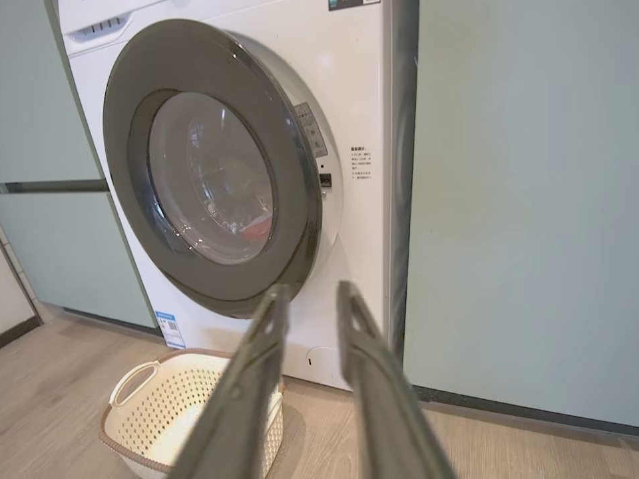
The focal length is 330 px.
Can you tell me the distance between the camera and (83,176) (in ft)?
2.399

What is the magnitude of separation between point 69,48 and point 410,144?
2.150 ft

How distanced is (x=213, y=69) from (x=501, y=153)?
16.92 inches

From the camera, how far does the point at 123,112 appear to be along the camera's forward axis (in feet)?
1.917

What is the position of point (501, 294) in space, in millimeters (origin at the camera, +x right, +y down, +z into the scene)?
(284, 86, 509)

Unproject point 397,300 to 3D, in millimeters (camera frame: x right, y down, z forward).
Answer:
(142, 112, 597)

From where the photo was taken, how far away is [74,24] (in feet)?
1.815

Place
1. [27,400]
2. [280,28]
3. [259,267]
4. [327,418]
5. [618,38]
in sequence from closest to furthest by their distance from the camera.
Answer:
[618,38]
[280,28]
[259,267]
[327,418]
[27,400]

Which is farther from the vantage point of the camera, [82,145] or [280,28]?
[82,145]

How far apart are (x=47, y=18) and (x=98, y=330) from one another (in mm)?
920

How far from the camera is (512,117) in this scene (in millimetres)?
408

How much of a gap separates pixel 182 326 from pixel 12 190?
65.2 cm

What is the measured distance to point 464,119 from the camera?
1.396 ft

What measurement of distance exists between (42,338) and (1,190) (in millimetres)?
513

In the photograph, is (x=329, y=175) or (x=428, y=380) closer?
(x=329, y=175)

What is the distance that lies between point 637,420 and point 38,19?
1.302m

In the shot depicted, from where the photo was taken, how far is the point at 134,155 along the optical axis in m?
0.630

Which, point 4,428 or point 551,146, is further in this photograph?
point 4,428

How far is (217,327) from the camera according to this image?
777 millimetres

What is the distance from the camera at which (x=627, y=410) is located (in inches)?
20.53

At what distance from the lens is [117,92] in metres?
0.568

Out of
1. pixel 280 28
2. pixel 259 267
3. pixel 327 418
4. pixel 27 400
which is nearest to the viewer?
pixel 280 28

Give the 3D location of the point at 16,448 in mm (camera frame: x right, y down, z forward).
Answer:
(-671, 466, 661)
